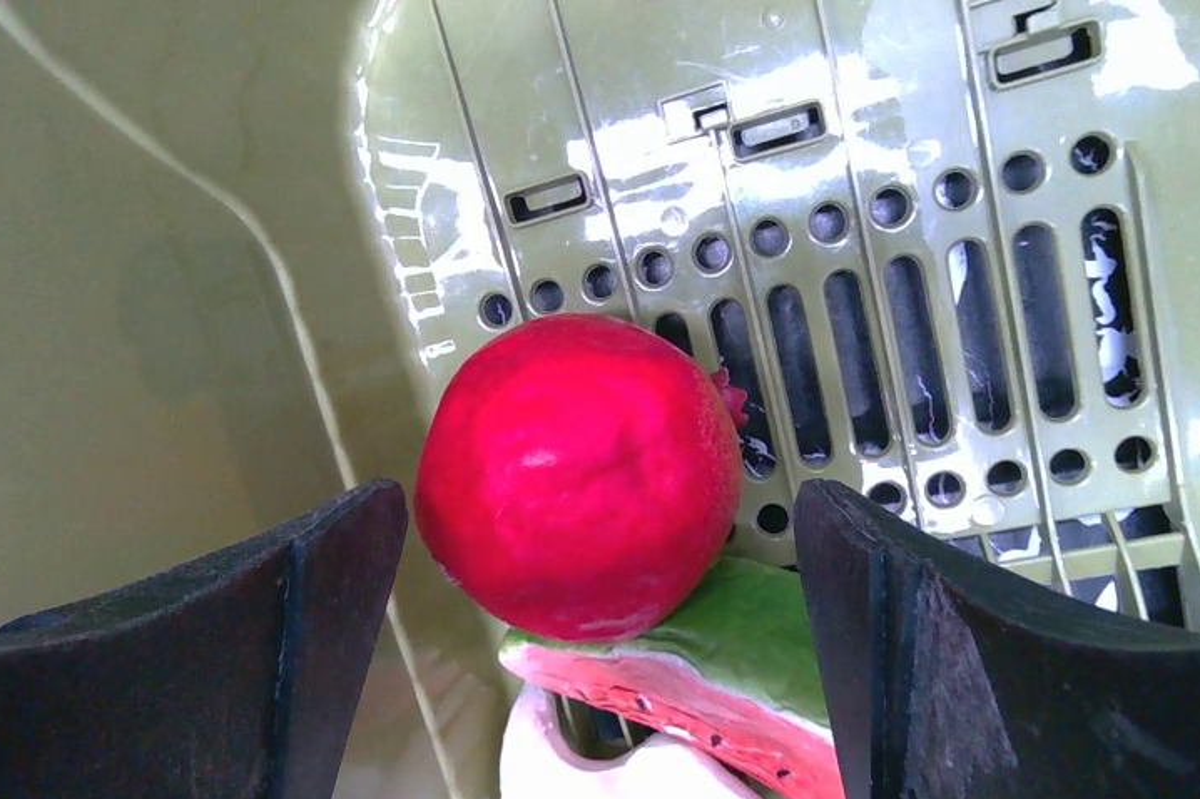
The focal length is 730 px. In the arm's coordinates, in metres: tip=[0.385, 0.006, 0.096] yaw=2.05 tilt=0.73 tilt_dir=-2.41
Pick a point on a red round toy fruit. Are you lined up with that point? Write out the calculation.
Red round toy fruit: pixel (572, 468)
Spot straight below the gripper: (597, 492)
Error right in the picture ≈ -0.002 m
Error up in the picture ≈ 0.007 m
Picture right, in the arm's axes = (cos(yaw), sin(yaw)) = (cos(2.05), sin(2.05)) = (-0.461, 0.887)
Picture up, in the arm's axes = (-sin(yaw), cos(yaw)) = (-0.887, -0.461)
Move = error right × picture right + error up × picture up = -0.002 × (-0.461, 0.887) + 0.007 × (-0.887, -0.461) = (-0.005, -0.005) m
Target = tip + move = (0.385, 0.006) + (-0.005, -0.005) = (0.380, 0.001) m
Distance to move = √((-0.005)² + (-0.005)²) = 0.007 m
Lined up (within 0.02 m)? 0.007 < 0.02, so yes
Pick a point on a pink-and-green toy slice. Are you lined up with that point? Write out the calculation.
Pink-and-green toy slice: pixel (664, 702)
Spot straight below the gripper: (597, 492)
Error right in the picture ≈ 0.009 m
Error up in the picture ≈ -0.067 m
Picture right, in the arm's axes = (cos(yaw), sin(yaw)) = (cos(2.05), sin(2.05)) = (-0.461, 0.887)
Picture up, in the arm's axes = (-sin(yaw), cos(yaw)) = (-0.887, -0.461)
Move = error right × picture right + error up × picture up = 0.009 × (-0.461, 0.887) + (-0.067) × (-0.887, -0.461) = (0.055, 0.039) m
Target = tip + move = (0.385, 0.006) + (0.055, 0.039) = (0.440, 0.045) m
Distance to move = √(0.055² + 0.039²) = 0.067 m
Lined up (within 0.02 m)? 0.067 ≥ 0.02, so no
